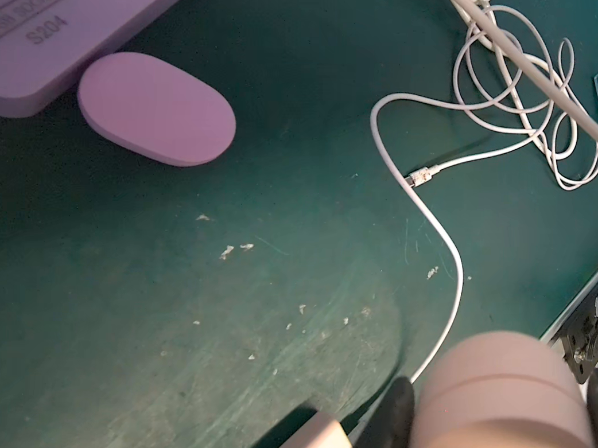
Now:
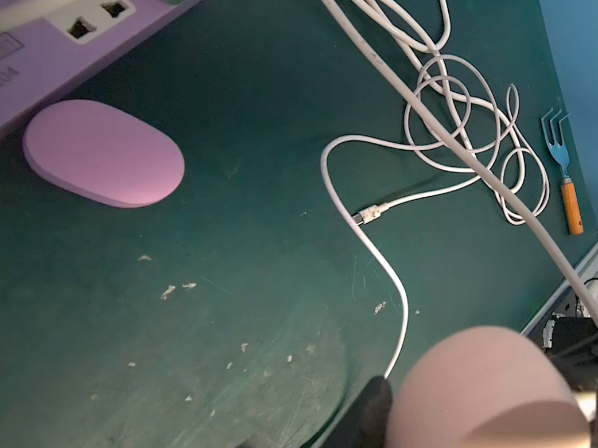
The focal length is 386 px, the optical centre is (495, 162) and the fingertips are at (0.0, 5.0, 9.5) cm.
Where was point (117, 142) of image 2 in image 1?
[169, 98]
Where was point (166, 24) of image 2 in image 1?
out of view
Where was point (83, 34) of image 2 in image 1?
out of view
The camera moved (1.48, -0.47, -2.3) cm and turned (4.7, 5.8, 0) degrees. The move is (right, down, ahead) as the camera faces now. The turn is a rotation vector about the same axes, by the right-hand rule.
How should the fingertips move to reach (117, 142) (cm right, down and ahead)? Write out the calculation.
Match in image 1: (169, 98)
Lens distortion: small
Corrected for the turn = (169, 98) rotated by (-4.7, -5.8, 0) degrees = (100, 126)
Shift in x = 100 - 117 = -17 px
Pixels from centre = 100 - 495 = -395 px
Depth = (focal length * move right - pixels from centre * move ahead) / shift = (386 * 1.48 - (-395) * (-2.3)) / (-17) = (571.28 - 908.5) / (-17) = -337.22 / (-17) = 19.8 cm
Right of the camera = (x - centre x) * depth / focal length = (117 - 495) * 19.8 / 386 = -19.4 cm
Down from the camera = (y - centre y) * depth / focal length = (142 - 162) * 19.8 / 386 = -1.0 cm
From the fingertips = (right, down, depth) - fingertips = (-19.4, -1.0, 19.8) - (0.0, 5.0, 9.5) = (-19.4, -6.0, 10.3) cm
Is that point where the fingertips would close? no
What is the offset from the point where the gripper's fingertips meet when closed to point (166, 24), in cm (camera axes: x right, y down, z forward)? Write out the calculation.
Match in image 1: out of view, so can't triangulate
Depth by eye ≈ 22.7 cm
Right of the camera ≈ -19.4 cm
Down from the camera ≈ -7.7 cm
From the fingertips = (right, down, depth) - fingertips = (-19.4, -7.7, 22.7) - (0.0, 5.0, 9.5) = (-19.4, -12.7, 13.2) cm
Is that point where the fingertips would close? no
